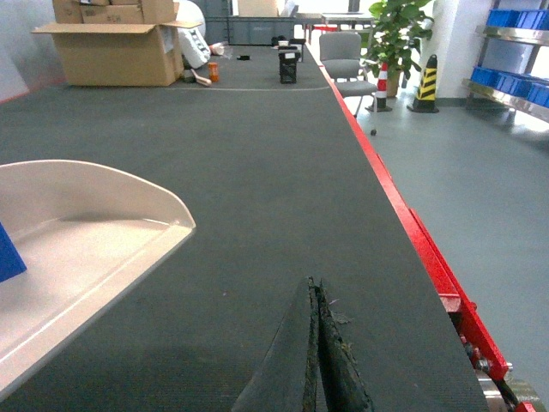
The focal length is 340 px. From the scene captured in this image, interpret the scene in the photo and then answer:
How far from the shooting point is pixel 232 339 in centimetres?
38.9

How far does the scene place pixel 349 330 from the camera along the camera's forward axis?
7.7 cm

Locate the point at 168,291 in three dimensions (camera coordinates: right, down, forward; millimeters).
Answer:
(-148, 110, 452)

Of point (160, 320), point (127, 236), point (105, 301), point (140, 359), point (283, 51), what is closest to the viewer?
point (105, 301)

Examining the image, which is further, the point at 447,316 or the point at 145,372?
the point at 447,316

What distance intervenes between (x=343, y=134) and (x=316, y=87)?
63.4 centimetres

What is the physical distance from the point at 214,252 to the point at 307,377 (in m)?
0.475

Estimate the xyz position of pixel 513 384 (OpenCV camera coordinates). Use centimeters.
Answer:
(25.4, 18.9, 35.7)

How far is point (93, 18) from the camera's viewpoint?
1417mm

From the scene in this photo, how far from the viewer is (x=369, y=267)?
0.496m

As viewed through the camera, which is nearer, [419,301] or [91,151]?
[419,301]

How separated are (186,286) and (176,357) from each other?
110 mm

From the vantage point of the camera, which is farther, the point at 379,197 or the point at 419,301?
the point at 379,197

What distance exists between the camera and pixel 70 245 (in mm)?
307

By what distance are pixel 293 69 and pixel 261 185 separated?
103.3cm

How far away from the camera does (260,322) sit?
40.9 cm

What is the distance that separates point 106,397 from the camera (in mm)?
333

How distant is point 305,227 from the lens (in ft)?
1.931

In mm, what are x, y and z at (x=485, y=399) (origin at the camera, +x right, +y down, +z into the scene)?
(207, 191, 332)

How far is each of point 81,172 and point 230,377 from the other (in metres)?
0.255

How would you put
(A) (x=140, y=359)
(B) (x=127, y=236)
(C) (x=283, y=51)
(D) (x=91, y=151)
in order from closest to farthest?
(B) (x=127, y=236) < (A) (x=140, y=359) < (D) (x=91, y=151) < (C) (x=283, y=51)

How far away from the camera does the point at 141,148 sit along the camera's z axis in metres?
0.900

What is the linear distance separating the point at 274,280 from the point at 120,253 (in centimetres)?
22.6
